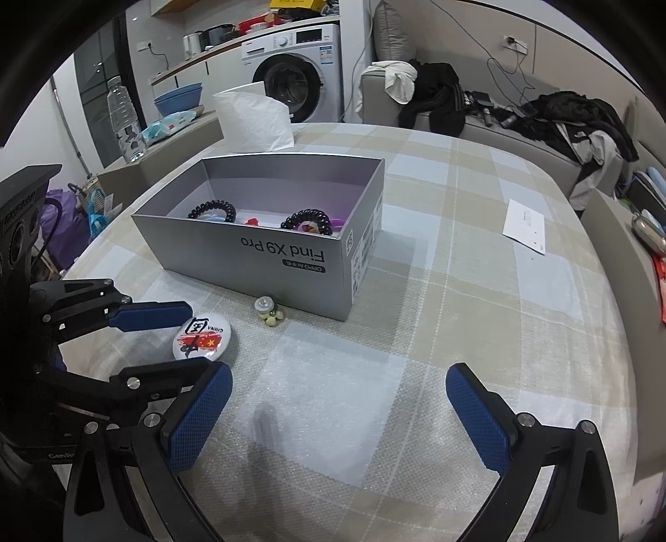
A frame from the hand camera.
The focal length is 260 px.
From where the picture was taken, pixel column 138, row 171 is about 35.5 cm away.
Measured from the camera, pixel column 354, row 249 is 13.1 cm away.
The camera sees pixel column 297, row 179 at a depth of 19.7 cm.
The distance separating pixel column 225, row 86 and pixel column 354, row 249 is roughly 185.7 cm.
